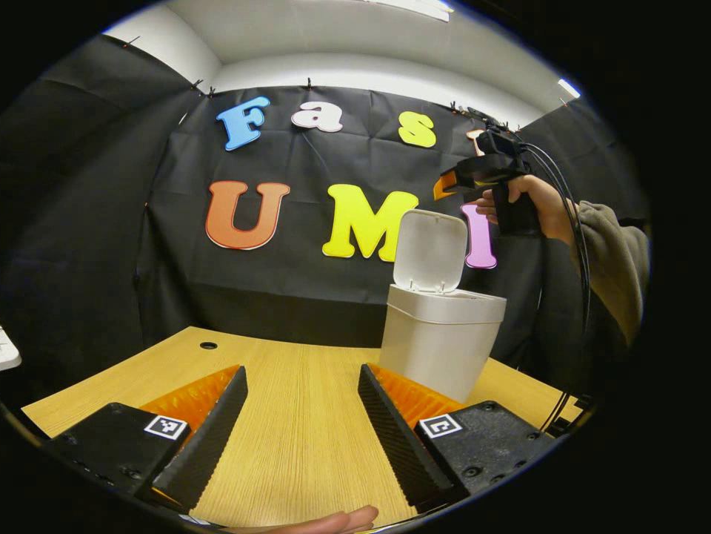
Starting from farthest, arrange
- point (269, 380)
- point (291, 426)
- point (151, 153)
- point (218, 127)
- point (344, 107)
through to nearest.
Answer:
point (344, 107) > point (218, 127) > point (151, 153) > point (269, 380) > point (291, 426)

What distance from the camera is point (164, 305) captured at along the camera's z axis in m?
0.615

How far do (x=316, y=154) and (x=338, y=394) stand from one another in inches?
33.82

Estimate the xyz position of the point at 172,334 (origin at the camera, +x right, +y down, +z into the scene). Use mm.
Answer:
(-638, 275, 623)

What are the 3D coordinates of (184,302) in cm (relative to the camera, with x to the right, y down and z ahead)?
(-57.8, 13.7, 64.5)

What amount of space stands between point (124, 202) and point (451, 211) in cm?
121.6

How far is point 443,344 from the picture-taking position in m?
0.328

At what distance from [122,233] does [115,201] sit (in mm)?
133

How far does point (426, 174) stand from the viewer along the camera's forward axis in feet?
2.935

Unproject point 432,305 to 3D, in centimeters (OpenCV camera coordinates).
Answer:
(11.5, 6.1, 32.9)

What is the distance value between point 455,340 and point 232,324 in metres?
0.664

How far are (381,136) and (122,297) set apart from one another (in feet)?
4.013

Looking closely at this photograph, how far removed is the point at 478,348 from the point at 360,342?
485 millimetres

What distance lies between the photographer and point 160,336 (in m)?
0.607

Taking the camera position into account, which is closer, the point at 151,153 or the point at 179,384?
the point at 179,384

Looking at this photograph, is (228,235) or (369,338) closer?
(228,235)

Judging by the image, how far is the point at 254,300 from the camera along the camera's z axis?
69.5cm

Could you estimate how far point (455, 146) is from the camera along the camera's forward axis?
924 millimetres

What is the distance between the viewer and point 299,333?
2.380ft

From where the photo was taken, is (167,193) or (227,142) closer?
(167,193)

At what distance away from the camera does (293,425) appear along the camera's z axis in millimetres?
294

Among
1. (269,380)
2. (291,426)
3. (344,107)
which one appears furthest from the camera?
(344,107)

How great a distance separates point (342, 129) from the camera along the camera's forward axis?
822 millimetres
